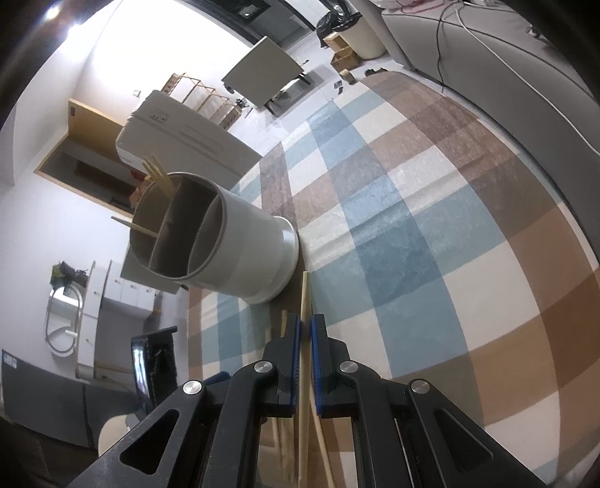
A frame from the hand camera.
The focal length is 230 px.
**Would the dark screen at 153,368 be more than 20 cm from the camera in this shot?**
nope

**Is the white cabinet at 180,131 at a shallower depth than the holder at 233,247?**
nope

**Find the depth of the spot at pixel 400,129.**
0.228 m

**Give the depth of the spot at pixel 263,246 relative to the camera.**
0.227 m

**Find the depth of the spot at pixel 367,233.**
0.218 m

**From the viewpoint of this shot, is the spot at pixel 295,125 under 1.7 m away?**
yep

